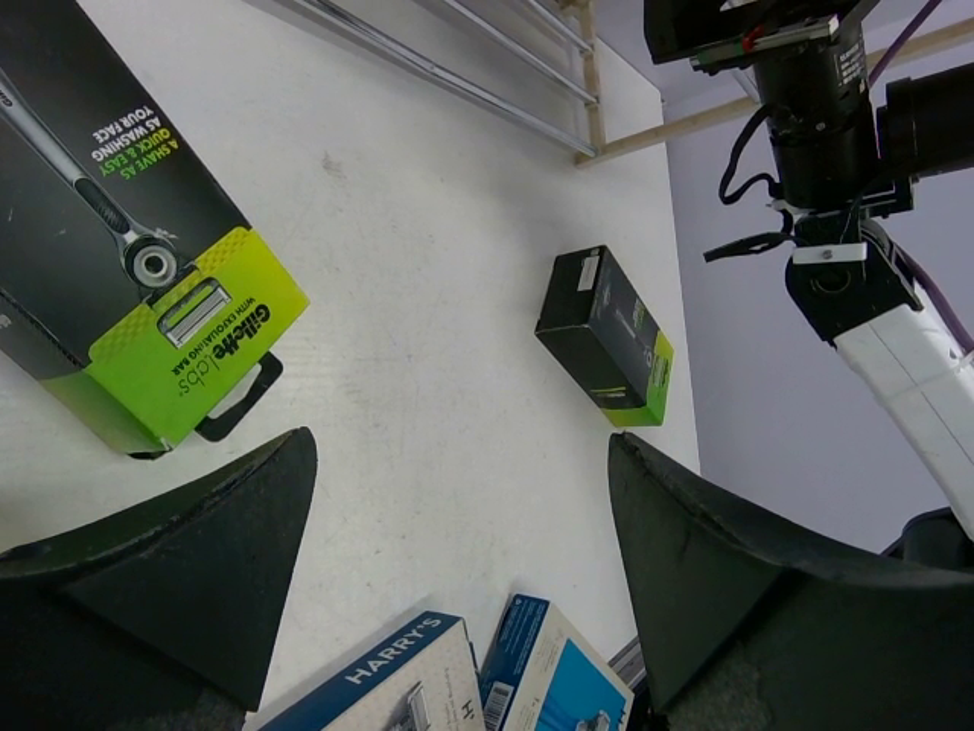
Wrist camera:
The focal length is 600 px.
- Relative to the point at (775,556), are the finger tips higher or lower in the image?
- The finger tips are higher in the image.
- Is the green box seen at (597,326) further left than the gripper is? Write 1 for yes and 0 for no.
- 0
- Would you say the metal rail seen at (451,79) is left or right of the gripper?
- Hmm, left.
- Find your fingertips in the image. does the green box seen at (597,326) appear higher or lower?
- The green box seen at (597,326) is higher in the image.
